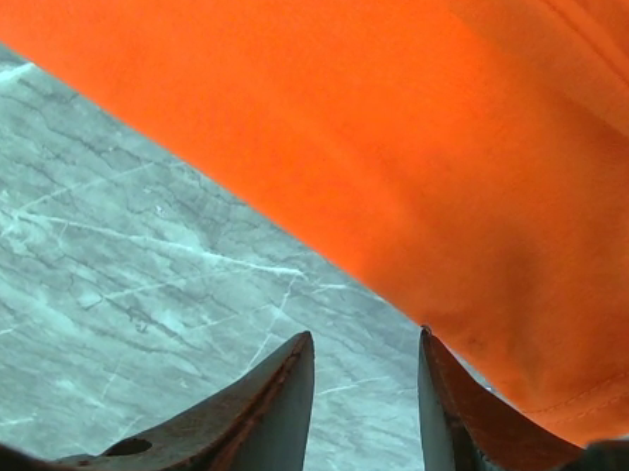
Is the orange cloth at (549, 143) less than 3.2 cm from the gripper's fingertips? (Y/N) N.
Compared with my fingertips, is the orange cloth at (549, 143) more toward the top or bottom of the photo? Top.
